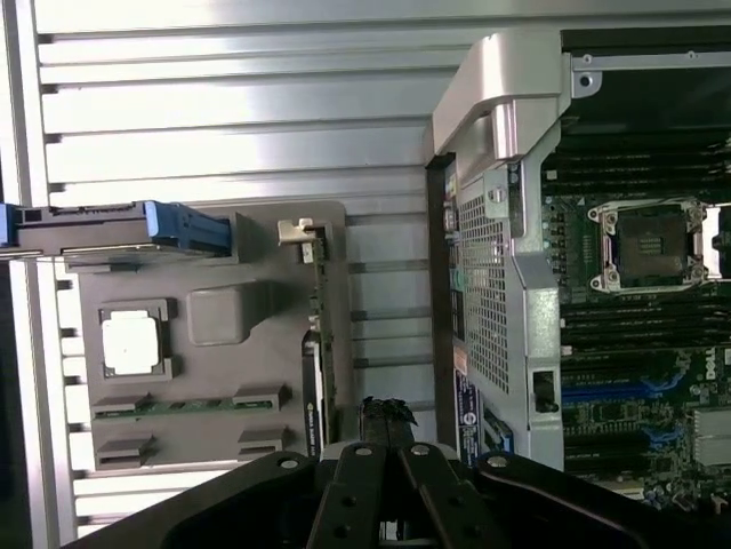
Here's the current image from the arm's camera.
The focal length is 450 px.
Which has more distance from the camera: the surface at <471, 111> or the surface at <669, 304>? The surface at <669, 304>.
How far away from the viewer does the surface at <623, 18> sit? 37.3 centimetres.
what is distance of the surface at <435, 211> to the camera 35.7 centimetres.
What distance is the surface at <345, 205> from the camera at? 37.3 centimetres.
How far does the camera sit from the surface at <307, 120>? 37.0 centimetres.
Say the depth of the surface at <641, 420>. 36.7 centimetres.
